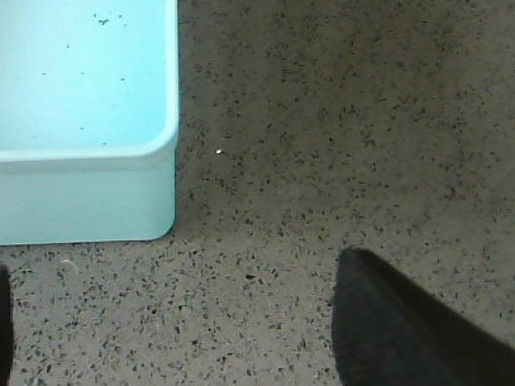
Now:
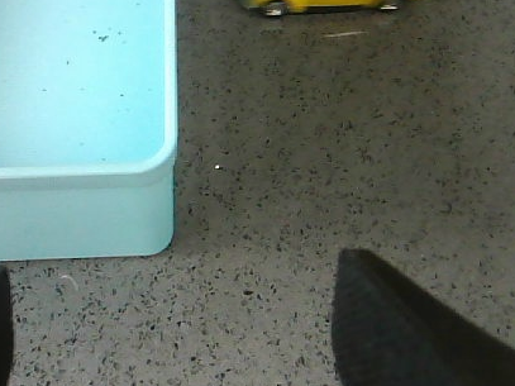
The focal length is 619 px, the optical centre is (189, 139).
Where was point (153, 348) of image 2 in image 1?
[155, 332]
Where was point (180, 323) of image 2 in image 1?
[181, 307]
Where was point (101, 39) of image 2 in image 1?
[102, 23]
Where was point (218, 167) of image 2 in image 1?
[219, 152]
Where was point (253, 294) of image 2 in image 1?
[255, 278]
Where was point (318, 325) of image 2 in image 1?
[320, 310]
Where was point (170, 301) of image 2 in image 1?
[171, 285]
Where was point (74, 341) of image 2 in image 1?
[75, 324]
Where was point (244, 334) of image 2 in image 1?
[246, 318]
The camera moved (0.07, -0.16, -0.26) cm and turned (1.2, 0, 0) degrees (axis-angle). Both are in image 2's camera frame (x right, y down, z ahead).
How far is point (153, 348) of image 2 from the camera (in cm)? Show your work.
In image 1: (155, 332)
Lens distortion: small
Without the rotation = (155, 332) rotated by (-1.2, 0, 0) degrees = (155, 346)
Parallax in x = 155 - 153 = 2 px, too small to triangulate
Estimated depth ≈ 28.4 cm
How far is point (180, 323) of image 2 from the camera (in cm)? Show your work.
In image 1: (181, 307)
Lens distortion: small
Without the rotation = (181, 307) rotated by (-1.2, 0, 0) degrees = (181, 321)
Parallax in y = 321 - 323 = -2 px, too small to triangulate
Estimated depth ≈ 28.9 cm
